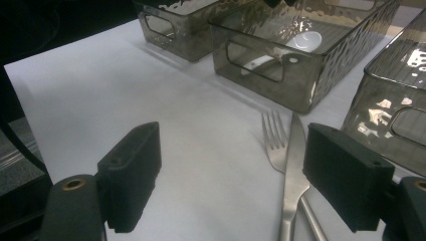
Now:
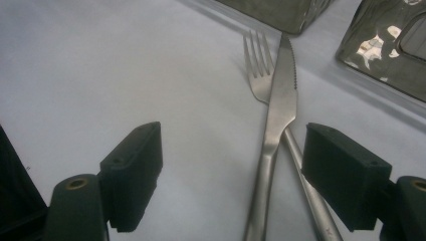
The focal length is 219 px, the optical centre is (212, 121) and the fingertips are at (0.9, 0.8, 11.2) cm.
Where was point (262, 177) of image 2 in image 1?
out of view
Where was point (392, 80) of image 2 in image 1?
[392, 156]
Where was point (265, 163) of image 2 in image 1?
[285, 228]
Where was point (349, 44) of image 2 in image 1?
[350, 124]
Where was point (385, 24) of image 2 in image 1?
[377, 111]
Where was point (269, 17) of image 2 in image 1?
[281, 98]
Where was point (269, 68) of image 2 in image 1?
[284, 141]
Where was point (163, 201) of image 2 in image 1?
out of view
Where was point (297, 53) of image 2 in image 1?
[307, 129]
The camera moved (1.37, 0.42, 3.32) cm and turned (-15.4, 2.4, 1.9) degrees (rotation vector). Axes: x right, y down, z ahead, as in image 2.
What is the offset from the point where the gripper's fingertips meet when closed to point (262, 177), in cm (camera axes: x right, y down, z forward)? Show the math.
Match in image 1: out of view, so can't triangulate
Depth ≈ 14.6 cm
Right of the camera = (x - centre x) · depth / focal length = (262 - 212) · 14.6 / 219 = 3.3 cm
Down from the camera = (y - centre y) · depth / focal length = (177 - 121) · 14.6 / 219 = 3.7 cm
Offset = (right, down, depth) - fingertips = (3.3, 3.7, 14.6) - (0.9, 0.8, 11.2) = (2.4, 2.9, 3.4) cm
If I closed now, would that point be between the fingertips? no
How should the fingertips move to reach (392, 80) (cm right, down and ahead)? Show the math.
Match in image 1: (392, 156)
Lens distortion: small
With the camera's turn undone = (392, 156) rotated by (15.4, -2.4, -1.9) degrees = (377, 91)
Disparity in x = 377 - 392 = -15 px
Pixels from centre = 377 - 212 = 165 px
Depth = (focal length · move right - pixels from centre · move ahead) / disparity = (219 · 1.37 - 165 · 3.32) / (-15) = (300.03 - 547.8) / (-15) = -247.77 / (-15) = 16.5 cm
Right of the camera ≈ 13.8 cm
Down from the camera ≈ -3.1 cm
Offset = (right, down, depth) - fingertips = (13.8, -3.1, 16.5) - (0.9, 0.8, 11.2) = (12.9, -3.9, 5.3) cm
If I closed now, would that point be between the fingertips? no
